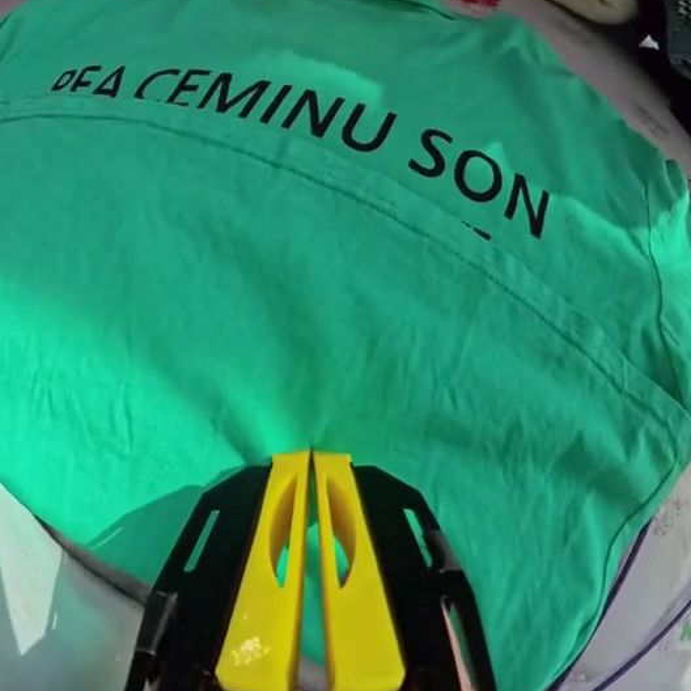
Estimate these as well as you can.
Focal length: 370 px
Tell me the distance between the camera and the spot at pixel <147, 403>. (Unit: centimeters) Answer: Around 15.2 centimeters.
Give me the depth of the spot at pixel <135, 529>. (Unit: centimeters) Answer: Around 13.8 centimeters.
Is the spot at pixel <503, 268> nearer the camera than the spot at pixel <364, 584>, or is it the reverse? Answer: The spot at pixel <364, 584>.
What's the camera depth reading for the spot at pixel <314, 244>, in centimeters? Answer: Around 17.6 centimeters.
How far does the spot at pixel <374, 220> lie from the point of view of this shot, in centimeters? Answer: Around 18.2 centimeters.
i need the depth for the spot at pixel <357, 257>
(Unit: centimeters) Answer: Around 17.7 centimeters.
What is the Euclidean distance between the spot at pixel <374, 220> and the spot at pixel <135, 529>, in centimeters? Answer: Around 18.9 centimeters.
